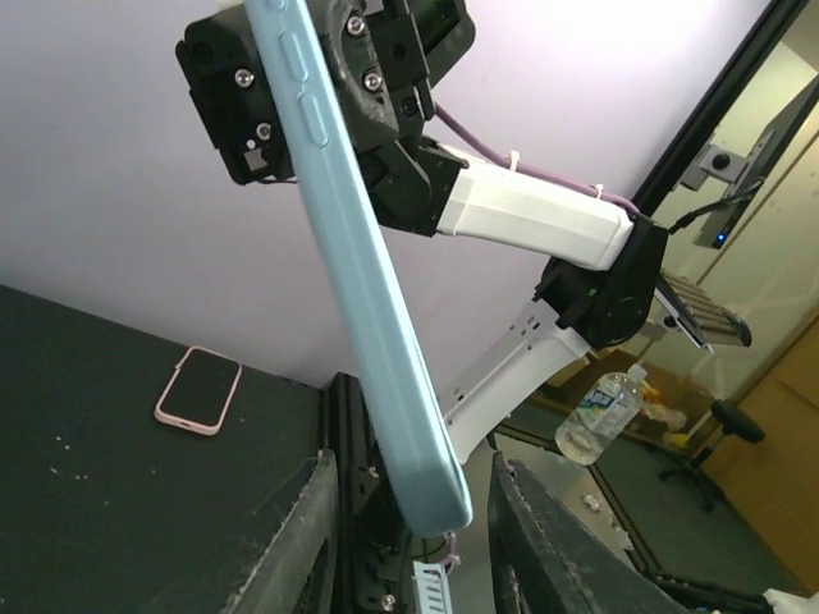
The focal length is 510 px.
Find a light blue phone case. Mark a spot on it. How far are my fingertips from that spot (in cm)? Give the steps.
Where the fingertips would meet: at (414, 484), depth ≈ 9.6 cm
Light blue phone case: at (425, 472), depth ≈ 9.2 cm
Forward = object depth − fingertip depth = 9.2 − 9.6 = -0.4 cm
Right of the fingertips ≈ 0.2 cm
Down from the fingertips ≈ -0.3 cm
Total distance = √(forward² + right² + down²) = √((-0.4)² + 0.2² + (-0.3)²) = 0.5 cm
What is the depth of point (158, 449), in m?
0.54
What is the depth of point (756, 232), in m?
2.68
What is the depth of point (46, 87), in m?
0.60
